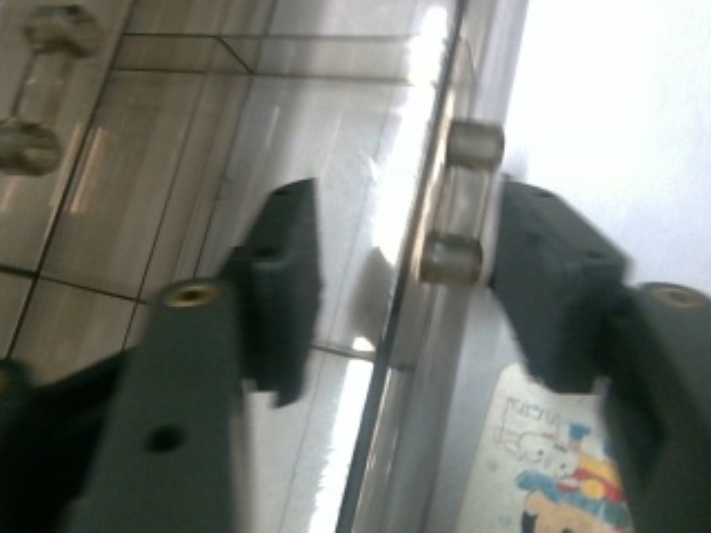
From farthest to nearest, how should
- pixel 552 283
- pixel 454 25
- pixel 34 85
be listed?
pixel 454 25 → pixel 34 85 → pixel 552 283

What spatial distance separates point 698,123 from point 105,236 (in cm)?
14.0

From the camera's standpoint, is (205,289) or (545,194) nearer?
(205,289)

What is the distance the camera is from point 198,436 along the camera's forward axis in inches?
2.00

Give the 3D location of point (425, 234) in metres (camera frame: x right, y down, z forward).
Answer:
(0.014, -0.006, 0.093)

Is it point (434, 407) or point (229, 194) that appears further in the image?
point (229, 194)

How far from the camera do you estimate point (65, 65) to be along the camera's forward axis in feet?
0.327

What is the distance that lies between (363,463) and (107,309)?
7.1 cm

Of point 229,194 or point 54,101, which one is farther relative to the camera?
point 229,194

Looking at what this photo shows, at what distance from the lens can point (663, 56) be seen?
106 millimetres

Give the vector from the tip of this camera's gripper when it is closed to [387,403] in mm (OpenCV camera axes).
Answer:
(-2, 36, 3)

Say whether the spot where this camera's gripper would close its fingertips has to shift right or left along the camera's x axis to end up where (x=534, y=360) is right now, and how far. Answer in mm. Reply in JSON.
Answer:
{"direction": "right", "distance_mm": 22}

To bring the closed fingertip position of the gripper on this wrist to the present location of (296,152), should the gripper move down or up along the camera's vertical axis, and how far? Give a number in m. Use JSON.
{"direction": "up", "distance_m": 0.027}

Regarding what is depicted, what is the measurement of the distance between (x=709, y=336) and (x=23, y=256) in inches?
4.94

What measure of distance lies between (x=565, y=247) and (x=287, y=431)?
0.260 ft

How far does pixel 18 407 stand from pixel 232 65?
12.1cm

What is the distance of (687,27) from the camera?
10.6cm

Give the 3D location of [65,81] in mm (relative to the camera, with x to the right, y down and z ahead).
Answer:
(-59, -38, 101)

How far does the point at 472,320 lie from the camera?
0.108 meters

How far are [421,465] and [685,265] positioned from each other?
6.9cm

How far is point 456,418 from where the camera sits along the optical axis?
105 mm

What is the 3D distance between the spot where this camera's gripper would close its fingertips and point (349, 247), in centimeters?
1.9

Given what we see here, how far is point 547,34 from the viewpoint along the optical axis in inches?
4.62

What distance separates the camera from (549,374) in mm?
78

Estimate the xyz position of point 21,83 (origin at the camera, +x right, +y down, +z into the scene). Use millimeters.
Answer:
(-65, -36, 96)

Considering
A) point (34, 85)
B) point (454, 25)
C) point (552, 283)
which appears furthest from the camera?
point (454, 25)

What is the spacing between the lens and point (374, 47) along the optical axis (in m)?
0.134
